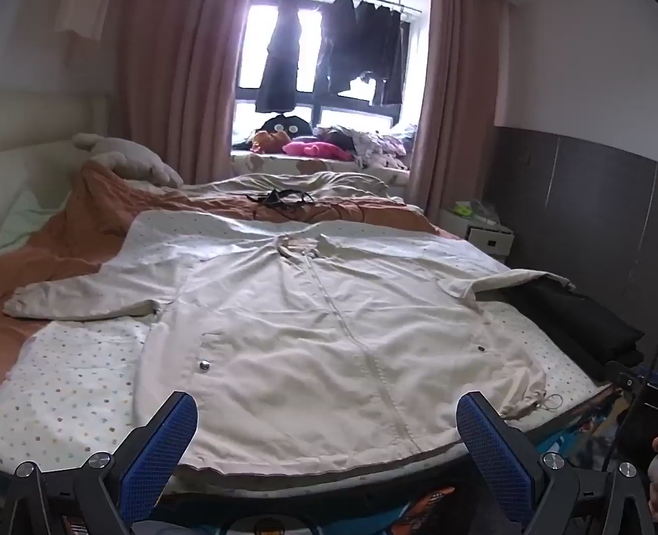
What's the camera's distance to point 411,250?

About 104.1 centimeters from the camera.

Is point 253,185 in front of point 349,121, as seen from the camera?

Yes

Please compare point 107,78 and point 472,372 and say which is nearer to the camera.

That's point 472,372.

